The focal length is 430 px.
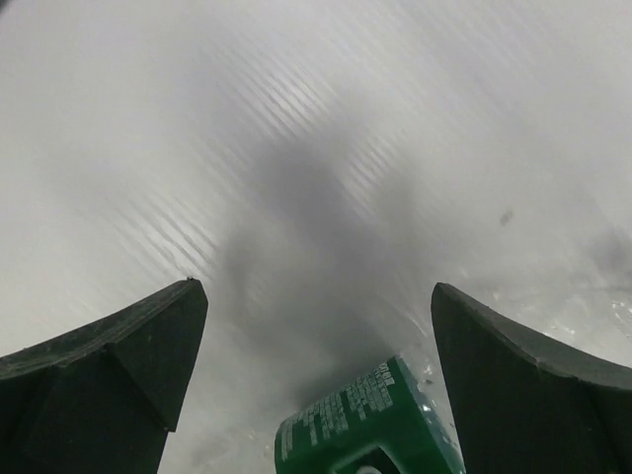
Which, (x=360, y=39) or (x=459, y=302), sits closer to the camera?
(x=459, y=302)

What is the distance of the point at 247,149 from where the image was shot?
0.172 metres

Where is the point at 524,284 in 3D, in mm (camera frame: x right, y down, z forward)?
(90, 21, 182)

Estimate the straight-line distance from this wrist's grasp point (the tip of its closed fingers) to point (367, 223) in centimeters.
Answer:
4.2

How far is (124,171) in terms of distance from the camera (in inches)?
6.85

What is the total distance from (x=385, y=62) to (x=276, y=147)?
0.053 meters

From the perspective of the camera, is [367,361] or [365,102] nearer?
[365,102]

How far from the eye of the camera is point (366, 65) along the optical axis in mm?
165

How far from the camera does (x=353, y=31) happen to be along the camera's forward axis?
162mm

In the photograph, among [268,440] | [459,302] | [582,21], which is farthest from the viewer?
[268,440]

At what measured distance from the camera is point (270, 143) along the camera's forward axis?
6.75 inches

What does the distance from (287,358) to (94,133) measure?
122 mm

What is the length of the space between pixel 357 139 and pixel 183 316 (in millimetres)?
94

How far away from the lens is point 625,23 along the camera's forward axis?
0.528 ft

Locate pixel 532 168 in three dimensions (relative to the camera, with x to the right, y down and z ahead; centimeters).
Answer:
(8.9, -2.8, 17.2)

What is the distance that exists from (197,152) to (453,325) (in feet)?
0.384

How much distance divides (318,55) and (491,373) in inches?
5.08

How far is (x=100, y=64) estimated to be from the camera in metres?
0.166

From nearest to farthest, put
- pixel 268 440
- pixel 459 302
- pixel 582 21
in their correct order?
pixel 459 302
pixel 582 21
pixel 268 440

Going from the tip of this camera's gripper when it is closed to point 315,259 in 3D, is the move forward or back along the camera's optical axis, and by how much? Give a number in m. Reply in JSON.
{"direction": "forward", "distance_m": 0.031}

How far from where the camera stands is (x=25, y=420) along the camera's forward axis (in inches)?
2.48

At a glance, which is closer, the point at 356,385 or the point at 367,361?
the point at 356,385

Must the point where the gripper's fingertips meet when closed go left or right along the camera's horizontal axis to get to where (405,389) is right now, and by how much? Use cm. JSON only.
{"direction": "right", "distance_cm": 3.0}

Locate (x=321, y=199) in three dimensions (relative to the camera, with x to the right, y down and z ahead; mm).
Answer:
(2, -15, 176)

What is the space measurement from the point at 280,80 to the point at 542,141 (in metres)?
0.107

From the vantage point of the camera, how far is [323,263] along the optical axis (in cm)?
18.1

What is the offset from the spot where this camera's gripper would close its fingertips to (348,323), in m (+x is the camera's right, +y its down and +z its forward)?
(0.014, 0.019, 0.037)
